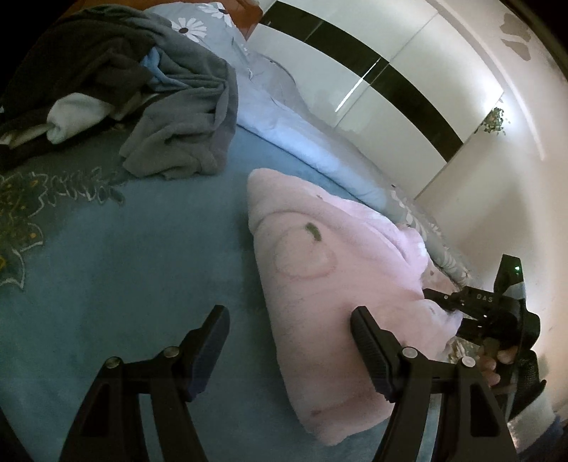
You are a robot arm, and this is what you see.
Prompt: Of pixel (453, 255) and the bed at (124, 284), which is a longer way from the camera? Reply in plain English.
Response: Of the pair pixel (453, 255) and the bed at (124, 284), the one farther out is pixel (453, 255).

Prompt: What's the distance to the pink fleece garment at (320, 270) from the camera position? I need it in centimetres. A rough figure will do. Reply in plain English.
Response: The pink fleece garment at (320, 270) is at a depth of 13 cm.

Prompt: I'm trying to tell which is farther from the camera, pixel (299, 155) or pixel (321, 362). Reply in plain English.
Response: From the camera's viewpoint, the farther of pixel (299, 155) and pixel (321, 362) is pixel (299, 155).

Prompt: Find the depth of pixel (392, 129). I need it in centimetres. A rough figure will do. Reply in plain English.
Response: From the look of it, pixel (392, 129) is 136 cm from the camera.

